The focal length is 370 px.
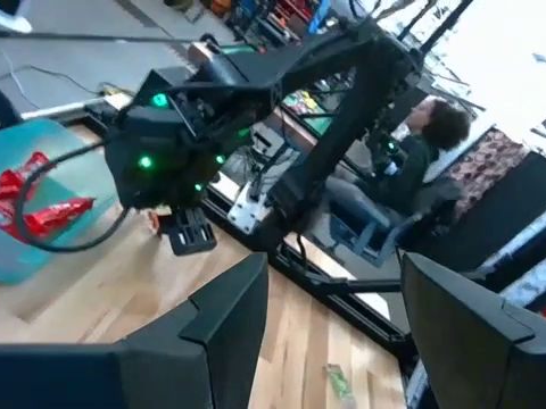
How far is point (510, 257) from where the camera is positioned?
60.4 centimetres

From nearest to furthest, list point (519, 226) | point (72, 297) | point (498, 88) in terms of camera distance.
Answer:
point (72, 297)
point (519, 226)
point (498, 88)

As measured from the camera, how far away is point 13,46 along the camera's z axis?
2416mm

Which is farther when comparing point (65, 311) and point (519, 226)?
point (519, 226)

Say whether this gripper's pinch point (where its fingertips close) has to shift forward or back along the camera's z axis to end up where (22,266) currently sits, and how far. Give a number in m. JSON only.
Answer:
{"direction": "forward", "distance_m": 0.244}

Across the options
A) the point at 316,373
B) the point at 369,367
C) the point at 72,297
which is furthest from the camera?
the point at 369,367

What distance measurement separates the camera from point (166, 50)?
423.5cm

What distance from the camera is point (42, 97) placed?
2.238m

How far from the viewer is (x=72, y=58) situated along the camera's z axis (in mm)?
2791

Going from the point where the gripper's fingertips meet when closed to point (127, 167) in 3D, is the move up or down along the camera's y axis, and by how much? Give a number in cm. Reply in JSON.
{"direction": "up", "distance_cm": 5.6}

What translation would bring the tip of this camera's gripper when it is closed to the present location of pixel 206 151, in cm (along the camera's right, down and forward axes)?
(-9.0, -7.6, 29.4)

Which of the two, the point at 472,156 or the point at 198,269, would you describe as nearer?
the point at 198,269

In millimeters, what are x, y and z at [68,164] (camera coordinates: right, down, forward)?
(-267, -53, 509)

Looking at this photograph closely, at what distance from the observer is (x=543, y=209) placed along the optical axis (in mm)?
3010

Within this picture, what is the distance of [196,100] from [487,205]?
3.761m

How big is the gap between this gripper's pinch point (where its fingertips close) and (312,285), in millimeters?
588

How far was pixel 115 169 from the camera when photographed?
1.275 ft

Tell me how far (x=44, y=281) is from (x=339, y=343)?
1.477 feet

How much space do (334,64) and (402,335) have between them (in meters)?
0.560

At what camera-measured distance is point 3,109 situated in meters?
0.478

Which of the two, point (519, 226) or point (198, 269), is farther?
point (519, 226)

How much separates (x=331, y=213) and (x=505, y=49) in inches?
187.45

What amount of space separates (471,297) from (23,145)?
497 mm

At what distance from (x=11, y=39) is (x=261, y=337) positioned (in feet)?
10.095

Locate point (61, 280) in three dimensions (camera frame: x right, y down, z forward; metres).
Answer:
(-0.218, 0.079, 0.401)

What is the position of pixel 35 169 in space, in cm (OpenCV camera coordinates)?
(-25.4, -3.7, 41.9)

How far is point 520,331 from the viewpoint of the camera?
0.058 meters
